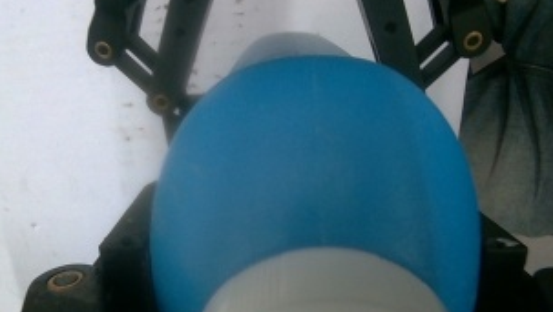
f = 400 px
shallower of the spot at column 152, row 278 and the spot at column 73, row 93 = spot at column 152, row 278
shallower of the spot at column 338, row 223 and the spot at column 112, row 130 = spot at column 338, row 223
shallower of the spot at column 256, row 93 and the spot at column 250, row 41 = spot at column 256, row 93
